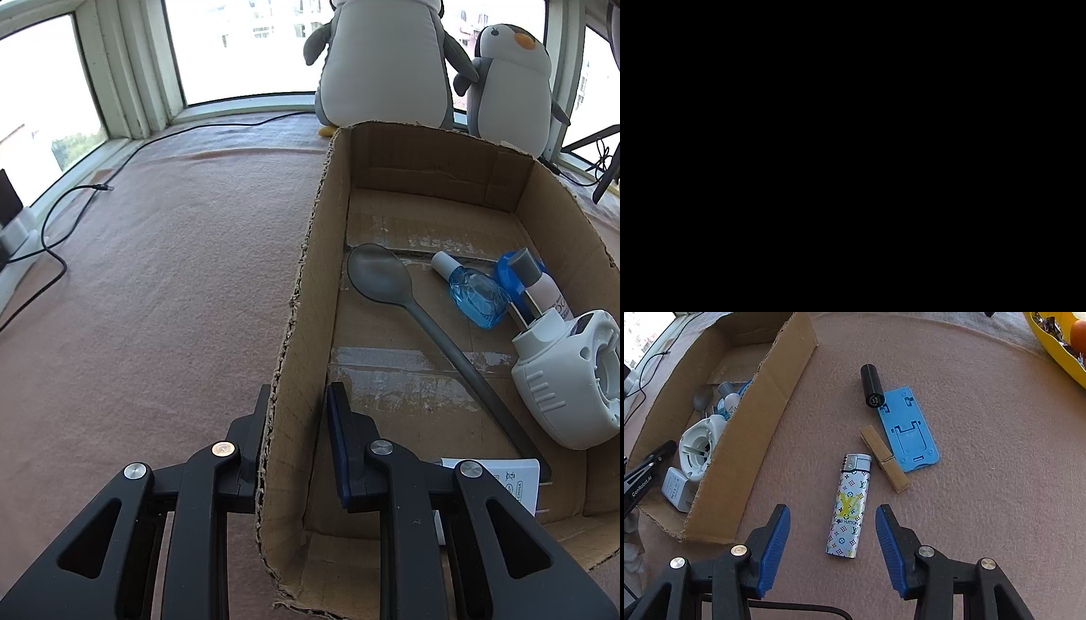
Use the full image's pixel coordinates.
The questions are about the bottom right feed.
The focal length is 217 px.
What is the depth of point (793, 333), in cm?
18.8
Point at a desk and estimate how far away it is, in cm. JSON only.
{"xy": [989, 455], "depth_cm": 15.3}
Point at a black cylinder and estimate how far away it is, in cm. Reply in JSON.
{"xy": [872, 385], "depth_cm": 17.7}
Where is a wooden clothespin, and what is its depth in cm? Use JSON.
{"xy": [885, 459], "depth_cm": 16.3}
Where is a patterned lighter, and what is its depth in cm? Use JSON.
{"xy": [849, 507], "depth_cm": 15.8}
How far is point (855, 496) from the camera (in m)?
0.16
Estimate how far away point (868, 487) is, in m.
0.17
